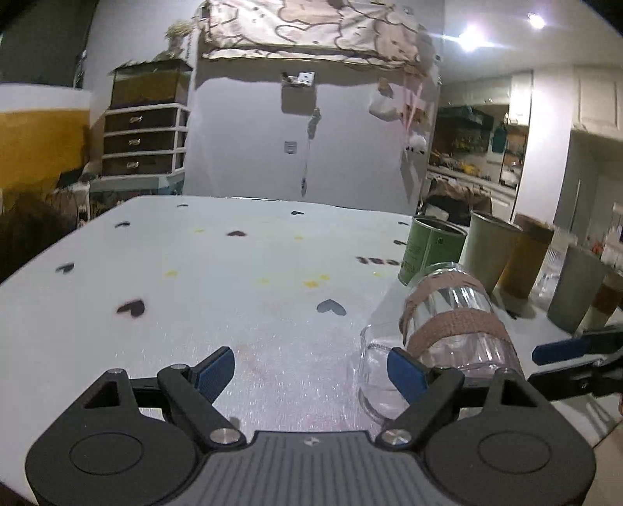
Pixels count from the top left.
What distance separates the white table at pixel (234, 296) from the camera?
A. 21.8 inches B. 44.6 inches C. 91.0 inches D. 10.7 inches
D.
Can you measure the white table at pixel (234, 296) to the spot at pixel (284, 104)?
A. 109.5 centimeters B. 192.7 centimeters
A.
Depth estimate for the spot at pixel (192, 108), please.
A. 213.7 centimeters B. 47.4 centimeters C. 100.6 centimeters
C.
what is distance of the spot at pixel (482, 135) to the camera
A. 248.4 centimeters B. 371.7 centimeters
A.
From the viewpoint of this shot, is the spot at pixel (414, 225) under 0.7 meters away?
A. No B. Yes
B.
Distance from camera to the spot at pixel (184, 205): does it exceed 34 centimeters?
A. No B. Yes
B.
